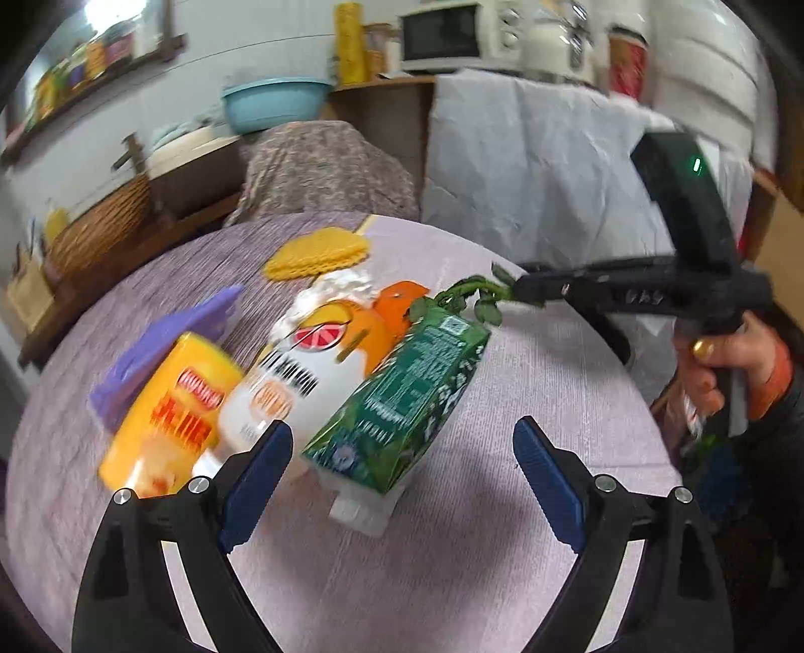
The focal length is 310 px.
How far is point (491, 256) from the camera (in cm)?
31.8
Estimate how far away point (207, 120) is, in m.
0.487
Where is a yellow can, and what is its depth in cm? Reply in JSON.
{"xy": [169, 427], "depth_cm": 12.6}
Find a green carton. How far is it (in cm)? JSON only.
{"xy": [392, 418], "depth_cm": 14.0}
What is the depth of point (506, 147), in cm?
54.9
